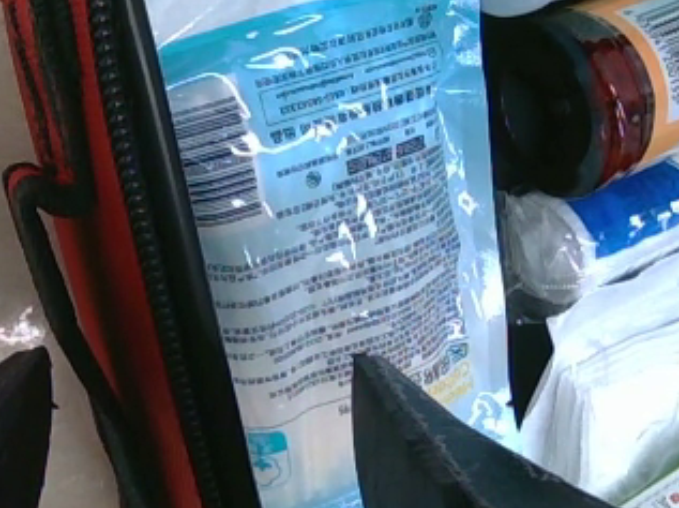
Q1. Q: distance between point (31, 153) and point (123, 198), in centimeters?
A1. Roughly 8.3cm

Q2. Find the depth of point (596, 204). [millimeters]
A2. Roughly 213mm

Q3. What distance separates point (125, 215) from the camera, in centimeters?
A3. Roughly 10.9cm

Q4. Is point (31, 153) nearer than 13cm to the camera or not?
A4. No

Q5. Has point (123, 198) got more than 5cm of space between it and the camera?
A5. Yes

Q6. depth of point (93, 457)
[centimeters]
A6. Roughly 20.4cm

